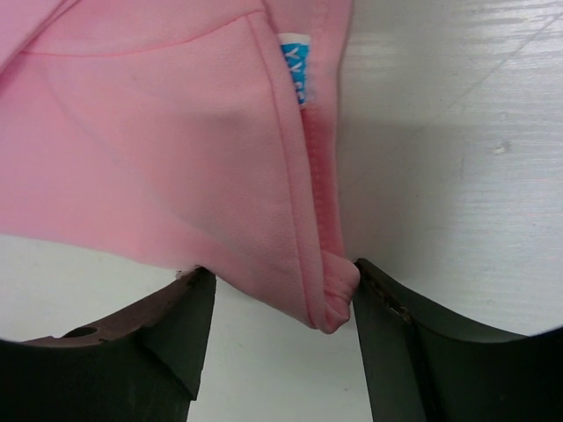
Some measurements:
[INFO] the surface at <296, 212> distance from lens: 127 mm
[INFO] the surface at <237, 182> distance from viewpoint: 136 mm
[INFO] the surface at <237, 182>–the surface at <71, 75> distance: 86 mm
[INFO] est. distance the surface at <189, 85> to the surface at <296, 212>: 61 mm
